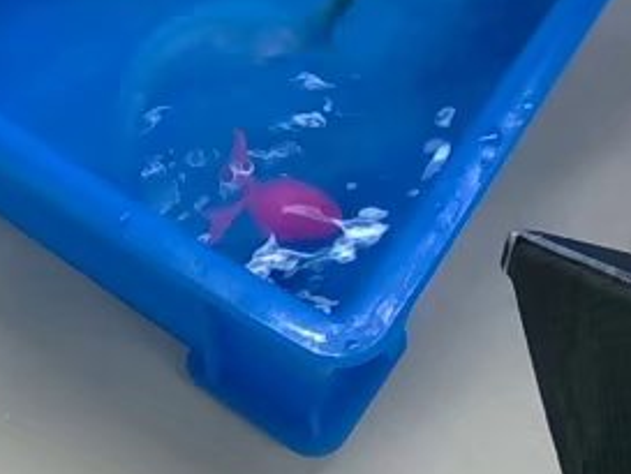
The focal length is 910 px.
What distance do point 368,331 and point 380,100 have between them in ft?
0.35

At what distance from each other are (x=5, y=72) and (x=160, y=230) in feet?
0.38

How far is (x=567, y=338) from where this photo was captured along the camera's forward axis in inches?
3.57

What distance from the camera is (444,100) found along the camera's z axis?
259 mm

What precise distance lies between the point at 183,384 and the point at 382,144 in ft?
0.28

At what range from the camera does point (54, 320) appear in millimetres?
231

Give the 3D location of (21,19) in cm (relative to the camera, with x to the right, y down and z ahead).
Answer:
(-9.0, -6.7, 26.9)

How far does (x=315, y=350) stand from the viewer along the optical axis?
16.4cm

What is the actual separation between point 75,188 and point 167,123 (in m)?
0.08

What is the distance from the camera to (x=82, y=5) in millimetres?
271

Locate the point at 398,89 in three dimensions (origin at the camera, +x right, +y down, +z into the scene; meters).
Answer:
(0.023, -0.042, 0.259)

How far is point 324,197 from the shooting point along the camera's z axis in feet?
0.80

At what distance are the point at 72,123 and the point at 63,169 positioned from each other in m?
0.08

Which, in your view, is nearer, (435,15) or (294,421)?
(294,421)

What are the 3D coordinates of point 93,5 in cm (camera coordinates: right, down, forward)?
(-6.8, -7.1, 27.1)

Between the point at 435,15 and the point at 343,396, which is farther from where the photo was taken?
the point at 435,15

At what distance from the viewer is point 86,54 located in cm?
26.4

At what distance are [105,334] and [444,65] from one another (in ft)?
0.40

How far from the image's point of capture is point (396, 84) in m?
0.26

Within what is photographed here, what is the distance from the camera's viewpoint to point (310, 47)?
0.26 metres
